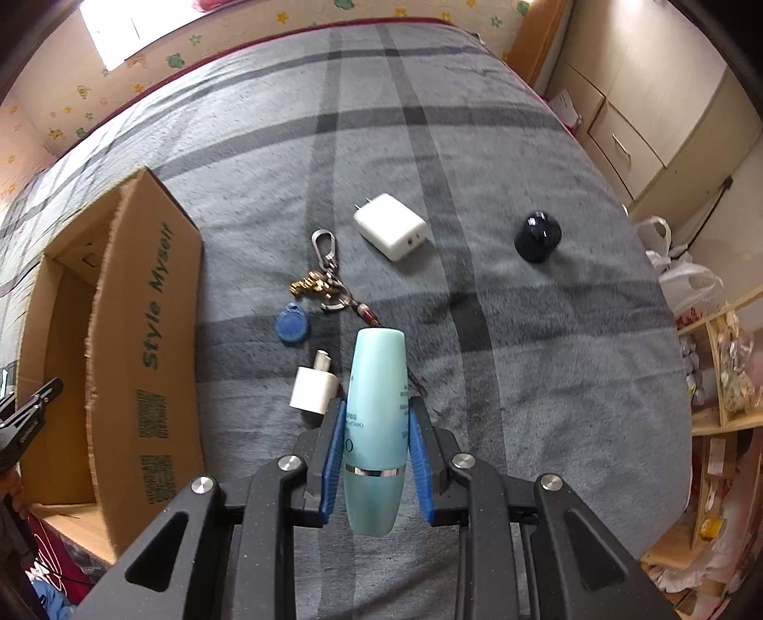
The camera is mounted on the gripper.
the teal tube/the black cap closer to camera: the teal tube
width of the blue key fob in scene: 2.9cm
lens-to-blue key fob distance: 22.9cm
